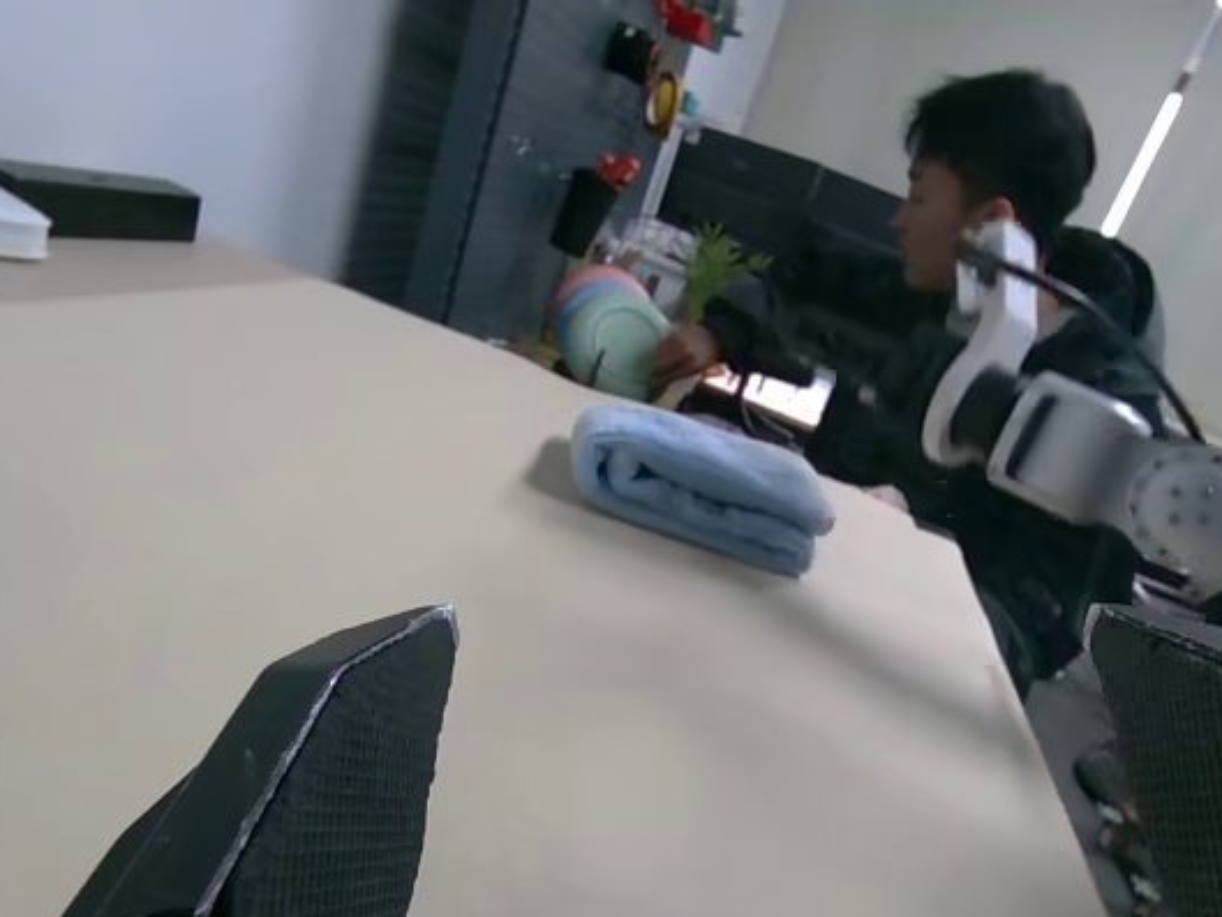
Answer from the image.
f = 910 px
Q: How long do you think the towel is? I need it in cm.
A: Around 15.6 cm.
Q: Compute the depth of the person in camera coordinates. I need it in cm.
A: Around 90.0 cm.
